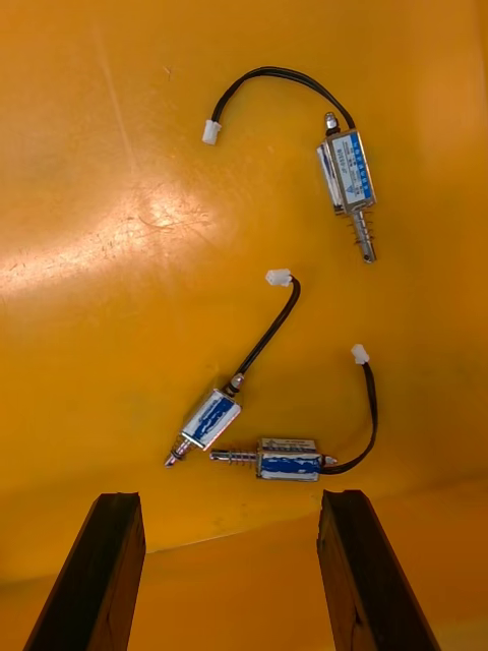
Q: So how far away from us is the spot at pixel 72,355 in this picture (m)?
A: ~0.189 meters
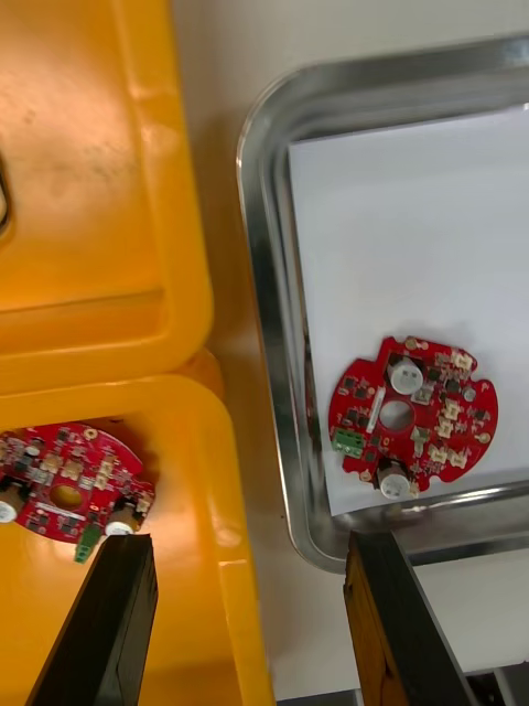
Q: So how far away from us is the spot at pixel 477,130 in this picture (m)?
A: ~0.203 meters
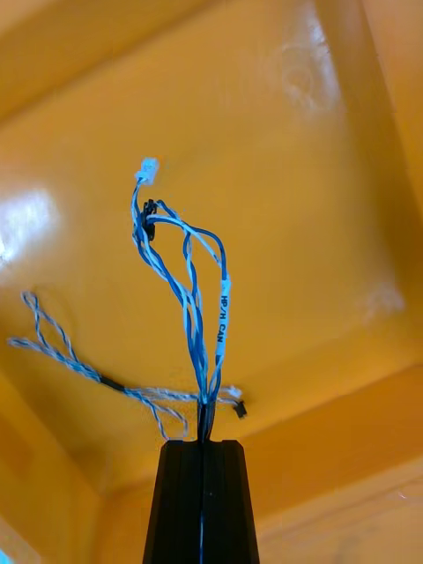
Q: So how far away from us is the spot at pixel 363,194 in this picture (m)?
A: ~0.216 meters
